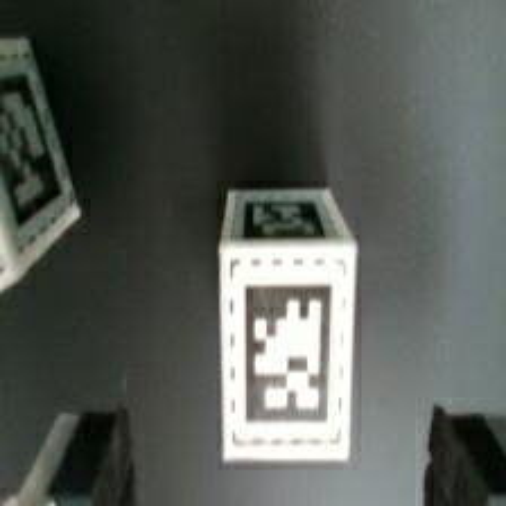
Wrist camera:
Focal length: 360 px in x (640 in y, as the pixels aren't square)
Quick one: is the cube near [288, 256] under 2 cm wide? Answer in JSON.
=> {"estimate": false}
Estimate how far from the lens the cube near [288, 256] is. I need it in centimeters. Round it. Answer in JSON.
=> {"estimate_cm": 8}
